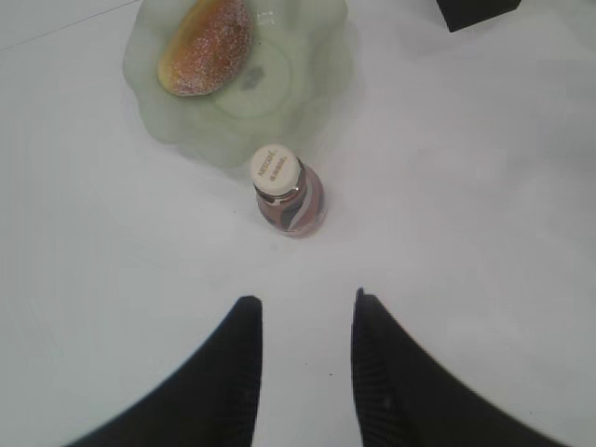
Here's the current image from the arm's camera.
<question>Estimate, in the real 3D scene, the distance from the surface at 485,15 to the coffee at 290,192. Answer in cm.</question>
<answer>approx. 30.3cm</answer>
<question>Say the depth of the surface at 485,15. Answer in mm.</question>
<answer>approx. 457mm</answer>
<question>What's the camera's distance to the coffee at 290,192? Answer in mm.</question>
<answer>approx. 306mm</answer>
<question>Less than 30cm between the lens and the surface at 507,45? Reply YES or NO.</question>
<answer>NO</answer>
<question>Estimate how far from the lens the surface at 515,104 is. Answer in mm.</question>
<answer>approx. 449mm</answer>
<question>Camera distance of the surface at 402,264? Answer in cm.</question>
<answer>approx. 43.4cm</answer>
